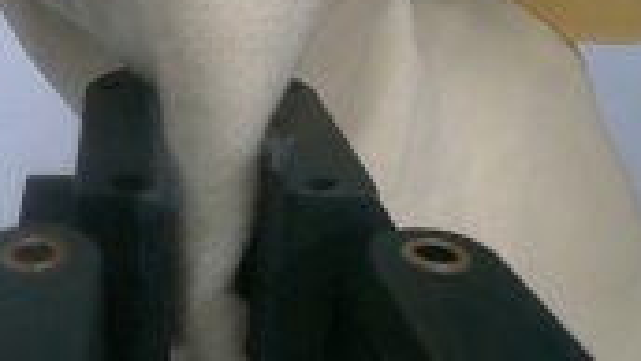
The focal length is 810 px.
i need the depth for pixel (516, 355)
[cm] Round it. That's 7cm.
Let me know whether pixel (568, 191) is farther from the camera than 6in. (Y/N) Y.
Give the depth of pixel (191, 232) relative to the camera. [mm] Estimated at 101mm.
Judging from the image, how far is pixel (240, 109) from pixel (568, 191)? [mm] I get 129mm.
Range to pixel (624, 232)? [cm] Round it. It's 22cm away.
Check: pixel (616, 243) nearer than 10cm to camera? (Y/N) N.
